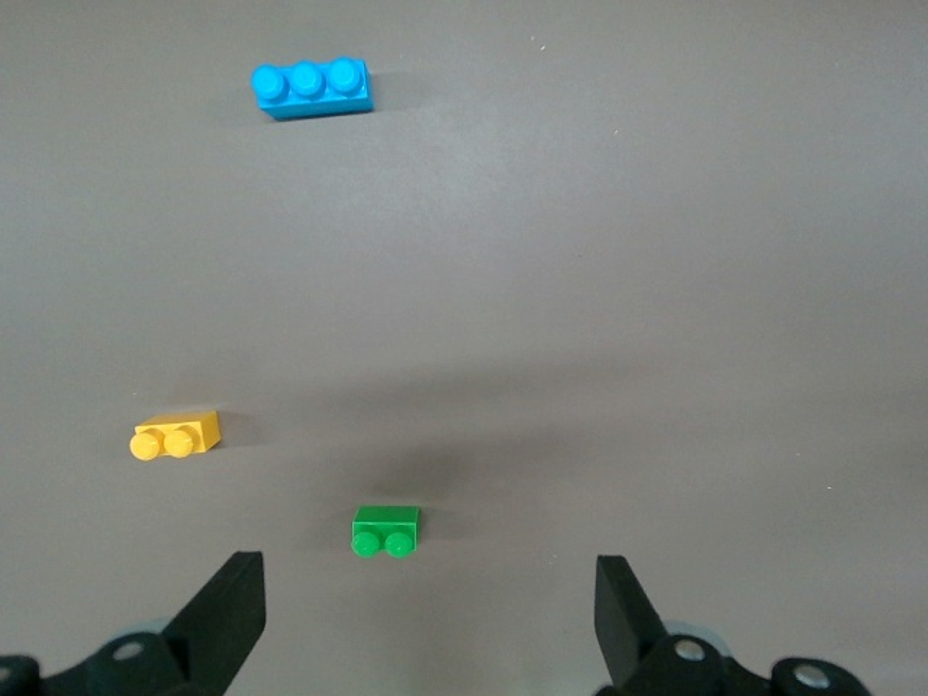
Laterally, the green two-stud brick lies away from the gripper tips by 7 centimetres to the left.
From the hand's current position, the block located at (300, 90) is to the left.
As shown by the wrist cam, the gripper reaches the block located at (300, 90) in aim by moving up.
The remaining forward travel before the fingers are even with the block located at (300, 90) is 32 centimetres.
